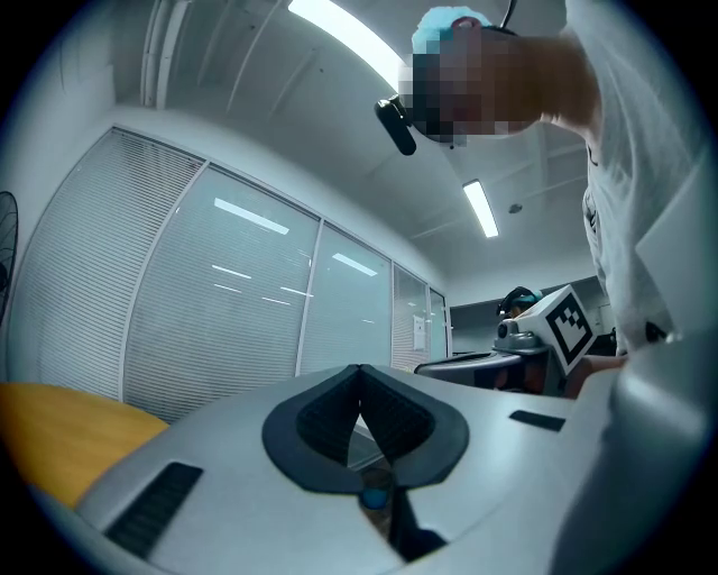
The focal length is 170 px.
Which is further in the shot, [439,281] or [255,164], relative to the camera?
[439,281]

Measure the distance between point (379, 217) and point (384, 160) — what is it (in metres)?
0.805

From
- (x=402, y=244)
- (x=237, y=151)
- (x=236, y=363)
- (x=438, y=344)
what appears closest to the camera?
(x=236, y=363)

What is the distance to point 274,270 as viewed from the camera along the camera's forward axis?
1.129 metres

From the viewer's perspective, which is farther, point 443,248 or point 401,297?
point 443,248

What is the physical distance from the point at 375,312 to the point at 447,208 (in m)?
2.323

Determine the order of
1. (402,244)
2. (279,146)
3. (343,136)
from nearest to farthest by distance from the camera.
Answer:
1. (279,146)
2. (343,136)
3. (402,244)

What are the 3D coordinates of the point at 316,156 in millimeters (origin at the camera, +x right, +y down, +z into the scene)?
(-485, -1479, 1624)

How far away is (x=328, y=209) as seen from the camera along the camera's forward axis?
5.259 ft

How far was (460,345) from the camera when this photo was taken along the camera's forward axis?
3.846 m

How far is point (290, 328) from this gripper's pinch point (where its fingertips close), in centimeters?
116.0

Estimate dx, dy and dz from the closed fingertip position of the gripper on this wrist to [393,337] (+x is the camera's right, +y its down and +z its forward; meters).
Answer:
(0.382, 0.539, 1.789)

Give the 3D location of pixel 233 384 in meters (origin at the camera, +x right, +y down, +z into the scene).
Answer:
(-0.750, 0.587, 0.792)

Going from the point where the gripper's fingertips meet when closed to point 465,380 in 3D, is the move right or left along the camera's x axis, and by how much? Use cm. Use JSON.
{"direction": "right", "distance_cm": 9.3}

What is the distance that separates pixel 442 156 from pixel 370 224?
138.5cm

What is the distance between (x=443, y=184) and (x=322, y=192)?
1.887 metres

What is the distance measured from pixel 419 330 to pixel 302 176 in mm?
2421

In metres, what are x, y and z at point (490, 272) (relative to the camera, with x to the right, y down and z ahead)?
(2.749, -0.296, 3.033)

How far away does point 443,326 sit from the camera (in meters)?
3.191

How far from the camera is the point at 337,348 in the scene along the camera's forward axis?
1.357m

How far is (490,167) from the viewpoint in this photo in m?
1.884

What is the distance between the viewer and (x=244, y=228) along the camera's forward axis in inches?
39.84

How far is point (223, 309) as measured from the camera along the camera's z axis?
2.799ft

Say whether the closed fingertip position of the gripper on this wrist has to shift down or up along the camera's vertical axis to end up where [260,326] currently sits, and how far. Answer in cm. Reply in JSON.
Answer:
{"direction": "down", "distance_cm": 20.5}

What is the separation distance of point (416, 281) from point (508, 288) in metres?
2.046

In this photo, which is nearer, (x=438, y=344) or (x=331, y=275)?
(x=331, y=275)

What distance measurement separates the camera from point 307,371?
1138mm
